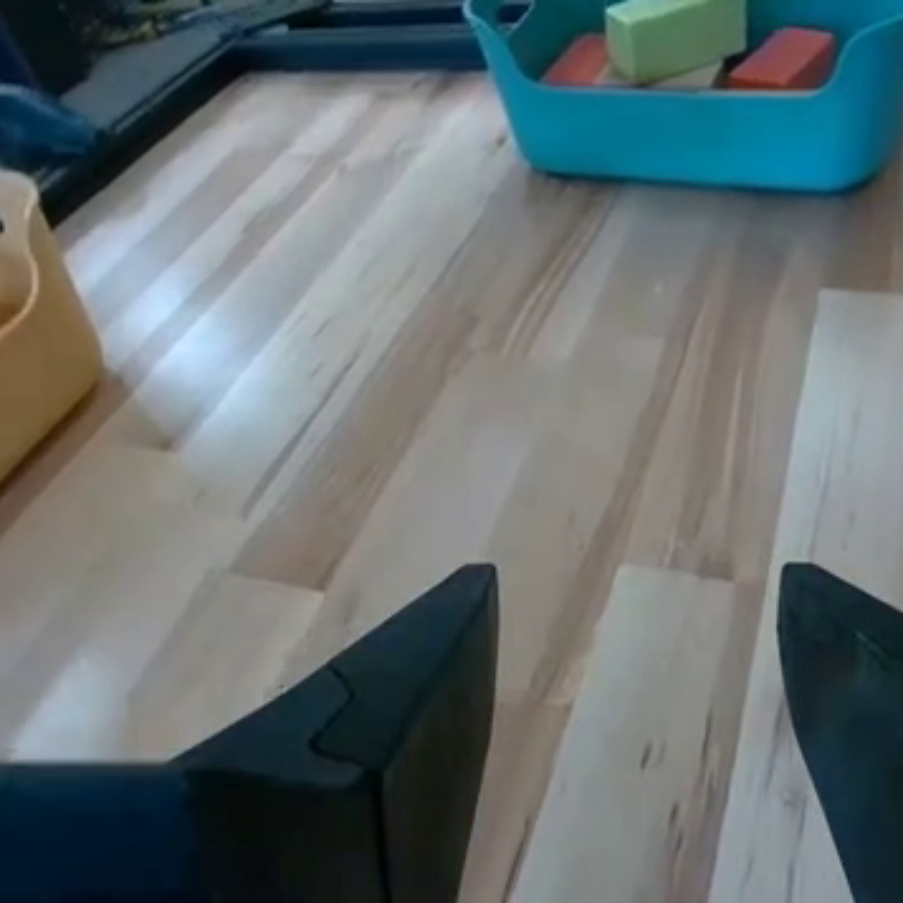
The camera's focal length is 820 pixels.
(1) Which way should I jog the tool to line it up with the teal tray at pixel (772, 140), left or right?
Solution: Hmm, right.
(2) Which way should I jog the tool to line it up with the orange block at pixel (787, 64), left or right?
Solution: Hmm, right.
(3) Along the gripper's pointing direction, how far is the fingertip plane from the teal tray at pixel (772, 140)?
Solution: 274mm forward.
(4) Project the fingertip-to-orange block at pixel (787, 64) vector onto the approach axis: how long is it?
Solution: That'd be 328mm.
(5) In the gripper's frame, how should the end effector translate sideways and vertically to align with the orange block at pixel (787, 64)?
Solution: Go 90mm right and 100mm up.
